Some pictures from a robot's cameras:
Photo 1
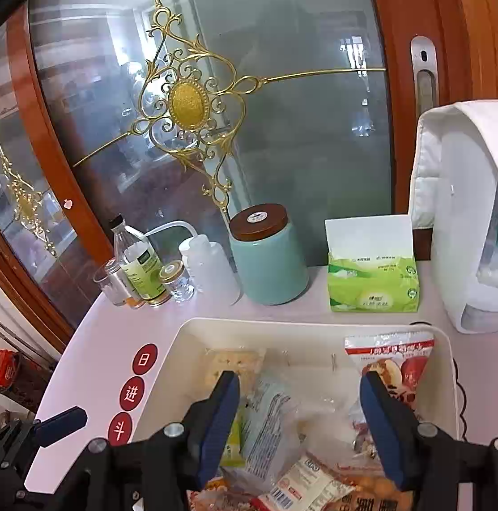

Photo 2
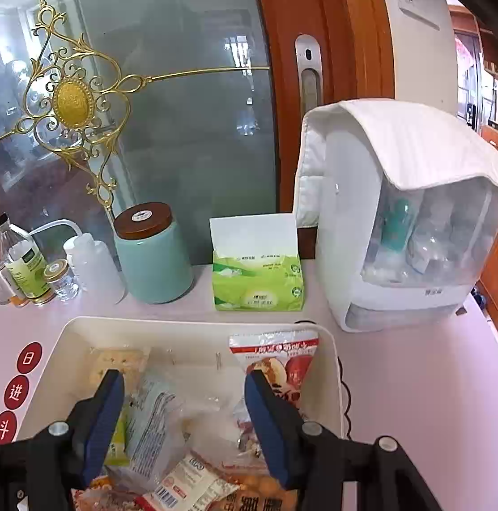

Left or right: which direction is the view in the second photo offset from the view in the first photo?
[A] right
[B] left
[A] right
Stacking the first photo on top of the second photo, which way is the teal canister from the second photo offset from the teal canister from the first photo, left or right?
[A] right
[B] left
[B] left
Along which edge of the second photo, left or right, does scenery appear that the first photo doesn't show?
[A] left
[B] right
[B] right
